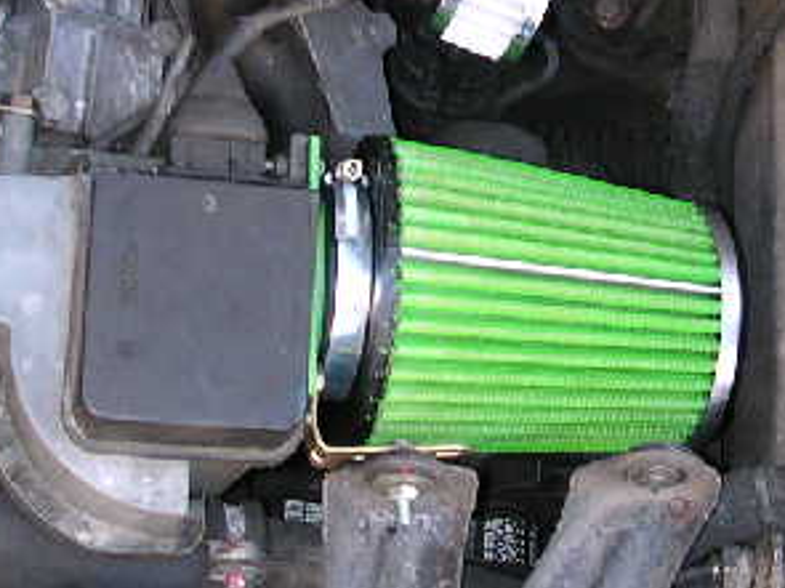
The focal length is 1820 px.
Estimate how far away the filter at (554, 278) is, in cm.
77.0
